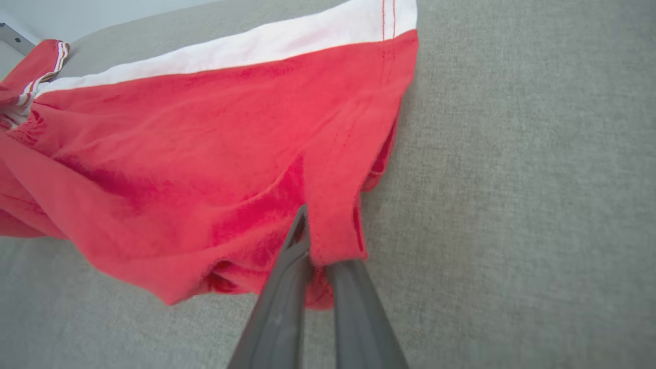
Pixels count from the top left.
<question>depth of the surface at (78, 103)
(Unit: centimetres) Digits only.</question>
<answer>17.9</answer>
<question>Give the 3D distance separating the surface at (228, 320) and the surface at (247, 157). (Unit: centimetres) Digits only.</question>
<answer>7.8</answer>
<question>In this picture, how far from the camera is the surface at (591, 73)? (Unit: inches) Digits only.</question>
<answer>4.4</answer>
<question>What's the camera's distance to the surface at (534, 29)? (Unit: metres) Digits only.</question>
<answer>0.132</answer>
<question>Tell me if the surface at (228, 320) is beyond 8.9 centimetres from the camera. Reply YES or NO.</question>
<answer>YES</answer>
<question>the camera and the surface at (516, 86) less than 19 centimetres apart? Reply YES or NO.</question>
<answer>YES</answer>
